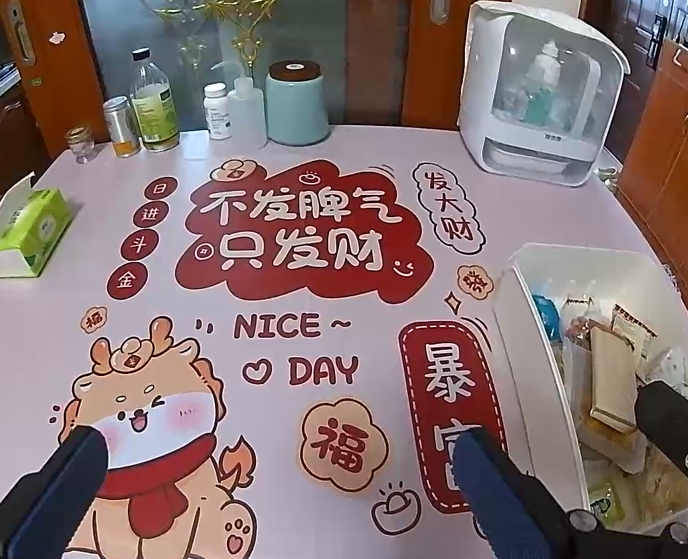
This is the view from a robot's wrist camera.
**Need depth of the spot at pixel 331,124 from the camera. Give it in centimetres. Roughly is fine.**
~82 cm

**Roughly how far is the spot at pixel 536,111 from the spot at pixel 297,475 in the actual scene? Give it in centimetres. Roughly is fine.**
~65 cm

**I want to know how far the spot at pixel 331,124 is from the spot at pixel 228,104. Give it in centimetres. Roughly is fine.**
~26 cm

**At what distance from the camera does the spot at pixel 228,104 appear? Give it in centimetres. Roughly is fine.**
~62 cm

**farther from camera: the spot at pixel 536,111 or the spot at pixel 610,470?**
the spot at pixel 536,111

